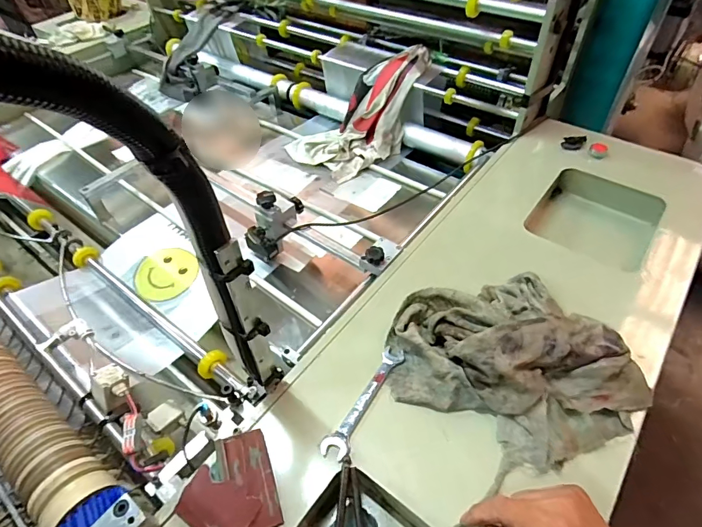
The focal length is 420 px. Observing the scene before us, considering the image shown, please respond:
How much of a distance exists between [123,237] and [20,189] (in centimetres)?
64.5

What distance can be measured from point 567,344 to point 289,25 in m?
0.997

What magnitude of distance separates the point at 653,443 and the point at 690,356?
1.633 ft

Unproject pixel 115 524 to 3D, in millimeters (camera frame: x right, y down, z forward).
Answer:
(-205, 226, 369)

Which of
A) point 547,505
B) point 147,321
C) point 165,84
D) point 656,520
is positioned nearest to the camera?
point 547,505

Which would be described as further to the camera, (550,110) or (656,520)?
(656,520)

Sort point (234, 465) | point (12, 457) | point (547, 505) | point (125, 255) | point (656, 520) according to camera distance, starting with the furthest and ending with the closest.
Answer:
point (656, 520) > point (125, 255) > point (12, 457) > point (234, 465) > point (547, 505)

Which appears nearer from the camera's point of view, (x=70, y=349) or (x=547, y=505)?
(x=547, y=505)

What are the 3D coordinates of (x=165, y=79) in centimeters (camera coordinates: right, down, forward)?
(-47.1, -46.8, 108.0)

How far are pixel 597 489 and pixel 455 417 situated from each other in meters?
0.142

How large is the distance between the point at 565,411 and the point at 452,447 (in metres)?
0.122

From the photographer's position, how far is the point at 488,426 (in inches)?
17.46

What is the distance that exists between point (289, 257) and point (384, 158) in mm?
328

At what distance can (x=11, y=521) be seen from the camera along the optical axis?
0.496 metres

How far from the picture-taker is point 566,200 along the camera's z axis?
74.0 centimetres

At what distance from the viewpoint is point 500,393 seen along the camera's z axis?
437 mm

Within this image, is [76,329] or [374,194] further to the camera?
[374,194]

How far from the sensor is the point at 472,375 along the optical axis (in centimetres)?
44.9

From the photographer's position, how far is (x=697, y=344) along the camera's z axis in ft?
5.269

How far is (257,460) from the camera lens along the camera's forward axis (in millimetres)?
426

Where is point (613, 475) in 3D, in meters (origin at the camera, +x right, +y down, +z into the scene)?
(0.253, 0.205, 0.411)

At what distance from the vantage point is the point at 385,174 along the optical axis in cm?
88.1

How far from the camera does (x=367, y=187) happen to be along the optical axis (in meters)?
0.866
